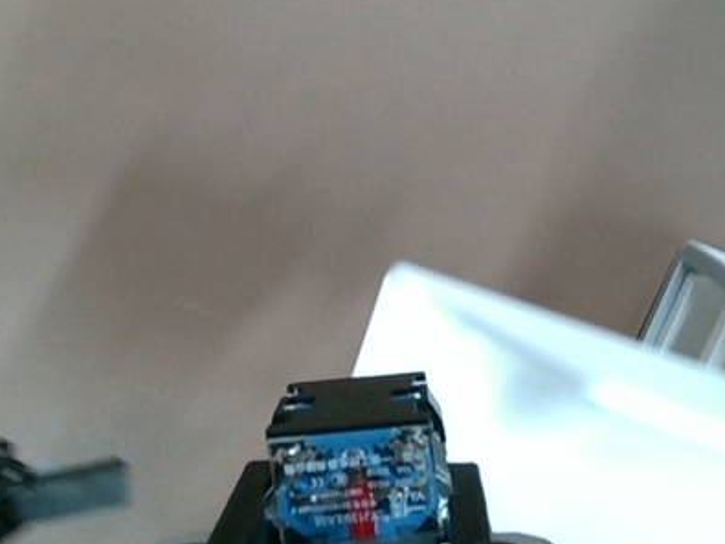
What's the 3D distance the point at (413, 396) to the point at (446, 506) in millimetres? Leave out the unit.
26

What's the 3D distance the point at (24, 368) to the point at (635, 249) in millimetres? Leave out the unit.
419

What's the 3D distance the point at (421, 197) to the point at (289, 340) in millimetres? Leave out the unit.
130

